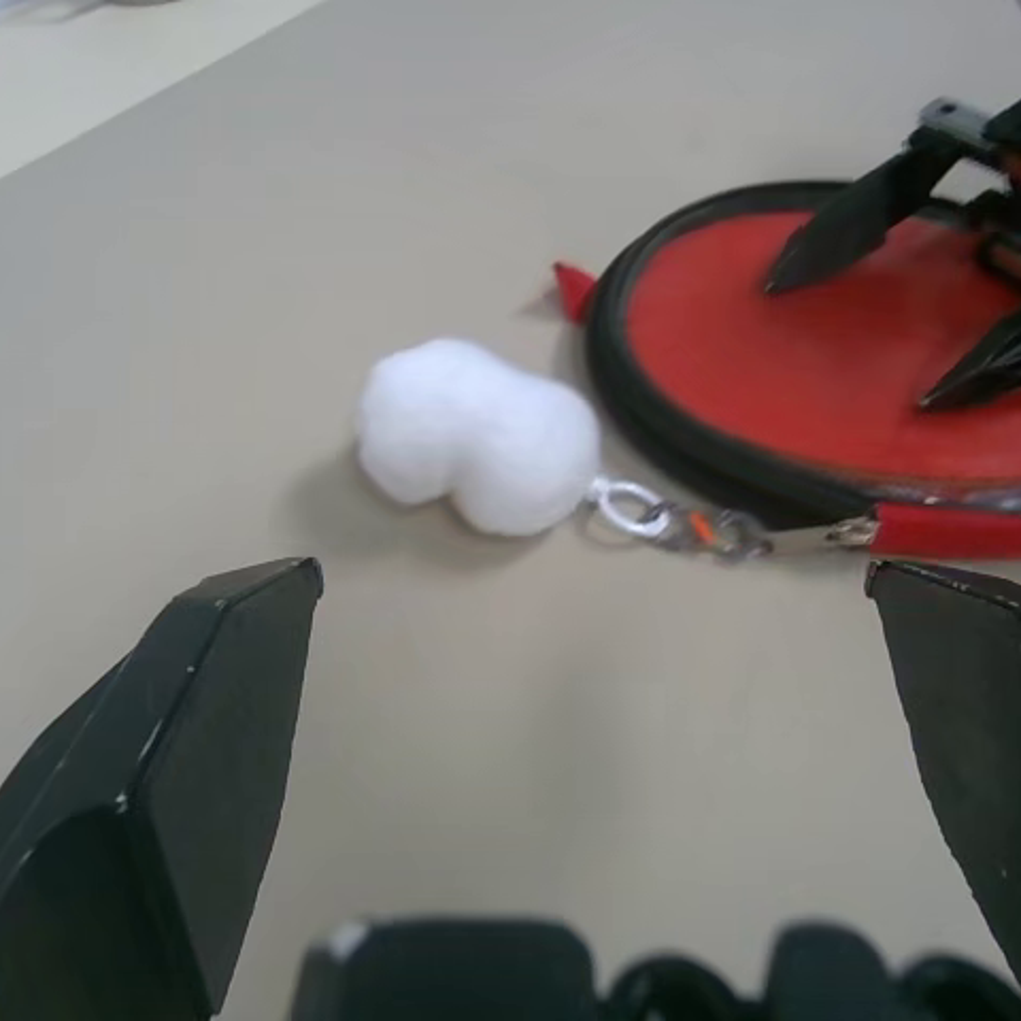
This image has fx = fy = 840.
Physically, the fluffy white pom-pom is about 6 centimeters in length.
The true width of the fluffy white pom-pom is 4 centimeters.
